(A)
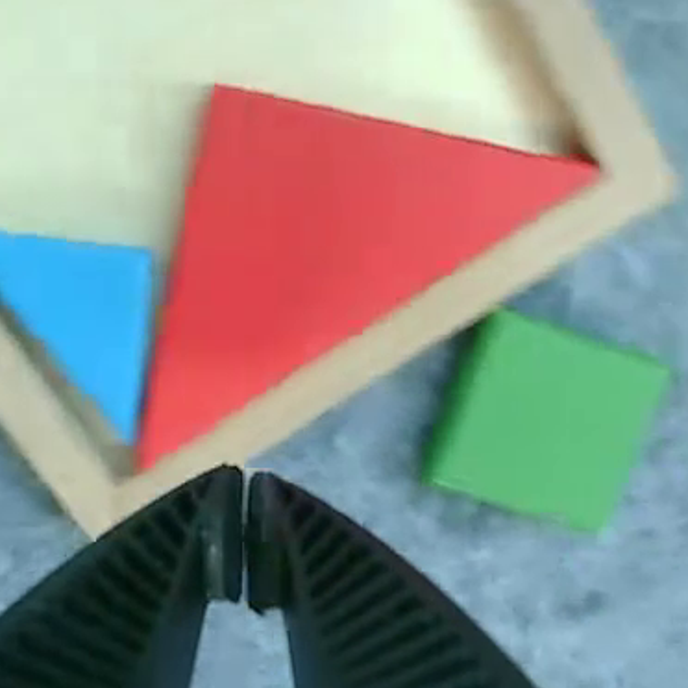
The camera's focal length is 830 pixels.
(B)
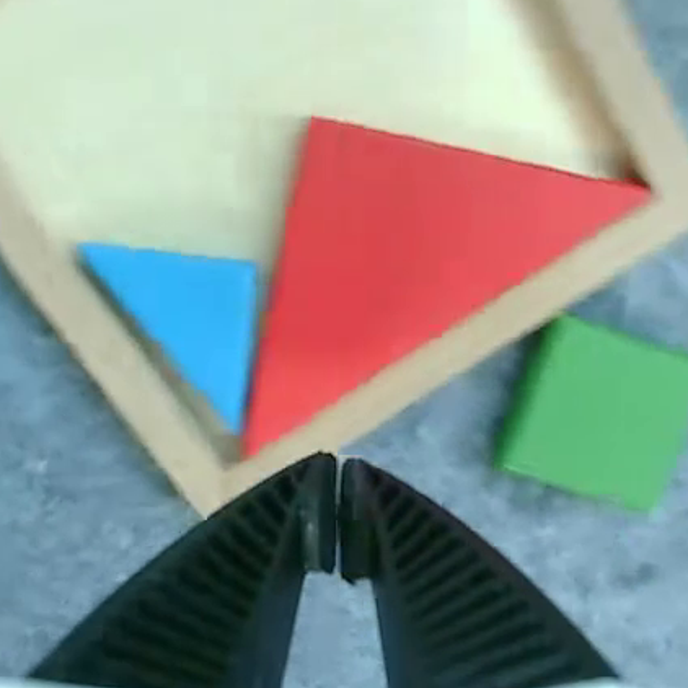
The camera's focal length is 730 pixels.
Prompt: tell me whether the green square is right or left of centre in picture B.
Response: right

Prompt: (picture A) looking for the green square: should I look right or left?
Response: right

